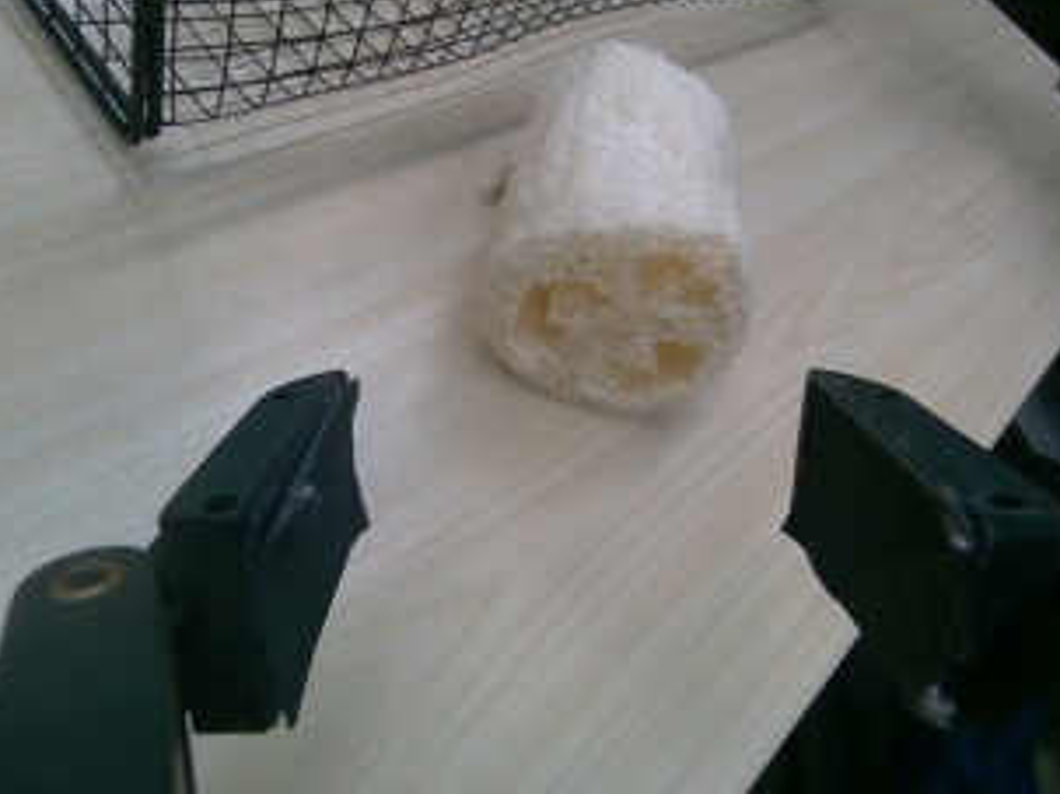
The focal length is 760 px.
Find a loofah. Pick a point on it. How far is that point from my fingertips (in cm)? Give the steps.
Where the fingertips would meet: at (568, 425), depth ≈ 11.4 cm
Loofah: at (617, 225), depth ≈ 15.6 cm
Forward = object depth - fingertip depth = 15.6 - 11.4 = 4.2 cm
Right of the fingertips ≈ 1.4 cm
Down from the fingertips ≈ -3.8 cm
Total distance = √(forward² + right² + down²) = √(4.2² + 1.4² + (-3.8)²) = 5.8 cm
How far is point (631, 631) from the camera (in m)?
0.180
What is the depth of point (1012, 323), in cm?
31.6
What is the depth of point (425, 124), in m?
0.238
